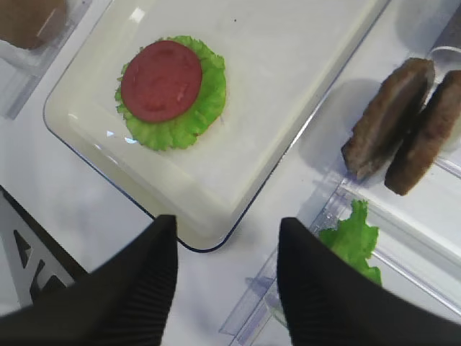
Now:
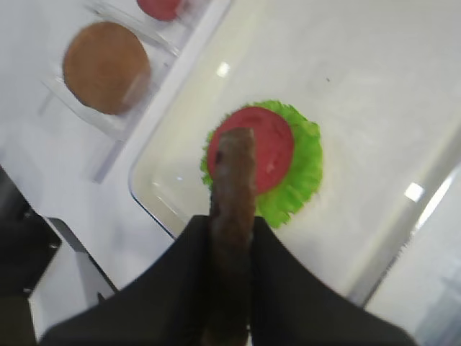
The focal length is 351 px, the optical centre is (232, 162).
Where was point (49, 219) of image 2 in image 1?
out of view
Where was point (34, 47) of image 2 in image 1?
out of view
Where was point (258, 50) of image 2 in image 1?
out of view
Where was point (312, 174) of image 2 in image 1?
[216, 101]
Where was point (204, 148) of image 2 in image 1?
[119, 80]
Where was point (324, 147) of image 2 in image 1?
[229, 80]
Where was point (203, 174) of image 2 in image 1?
[118, 103]
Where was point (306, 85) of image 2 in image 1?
[215, 24]
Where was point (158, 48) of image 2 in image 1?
out of view
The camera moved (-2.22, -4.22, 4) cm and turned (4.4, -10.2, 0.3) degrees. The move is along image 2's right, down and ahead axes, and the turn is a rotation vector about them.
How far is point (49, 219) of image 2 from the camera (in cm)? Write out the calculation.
In image 1: out of view, so can't triangulate
Estimated depth: about 46.6 cm
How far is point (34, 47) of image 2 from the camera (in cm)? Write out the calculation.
In image 1: out of view, so can't triangulate
Estimated depth: about 56.1 cm
